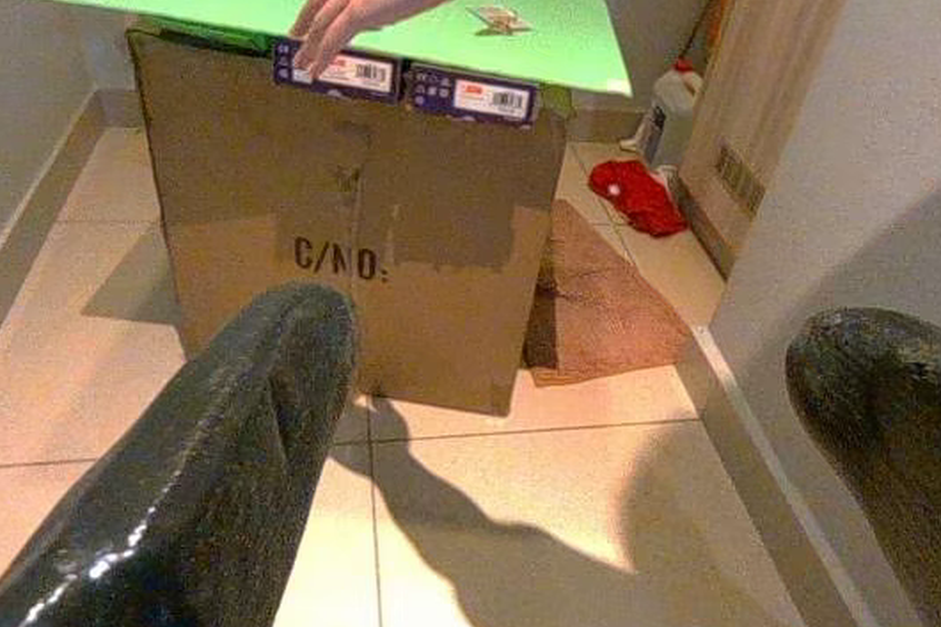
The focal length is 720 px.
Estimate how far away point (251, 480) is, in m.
0.069
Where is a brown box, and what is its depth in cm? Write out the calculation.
Position in the image: (402, 206)
Edges: (159, 191), (537, 268)
Size in the image = sqrt((537 - 159)**2 + (268 - 191)**2) = 386 px
Actual size ~ 47.1 cm
Distance from the camera = focal length * actual size / size in the image = 720 * 47.1 / 386 = 87.9 cm
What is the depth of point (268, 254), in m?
0.916
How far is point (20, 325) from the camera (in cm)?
107.2
